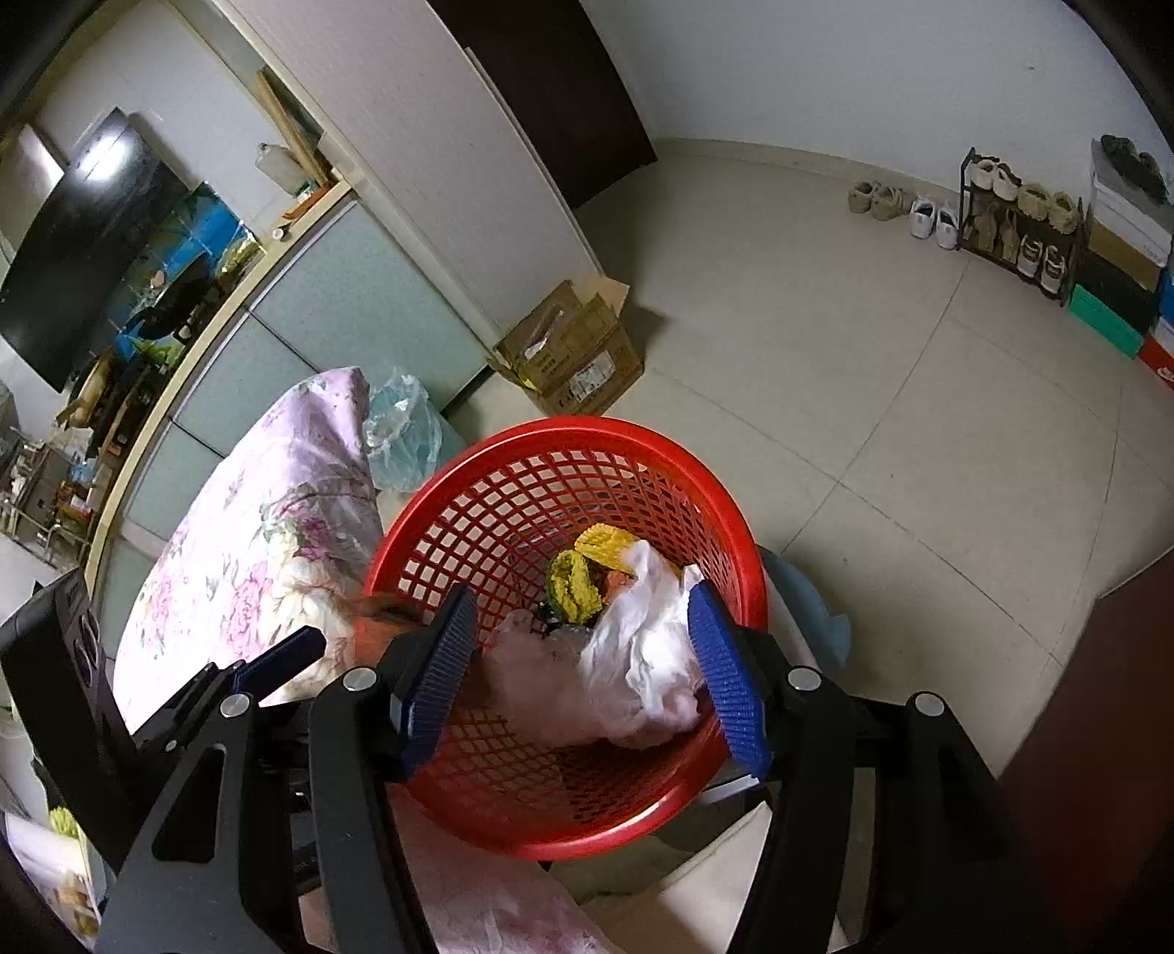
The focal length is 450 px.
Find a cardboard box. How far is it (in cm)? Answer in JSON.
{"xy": [572, 356], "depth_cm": 96.9}
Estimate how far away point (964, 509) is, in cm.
63.1
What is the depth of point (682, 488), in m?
0.191
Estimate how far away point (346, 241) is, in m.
0.878
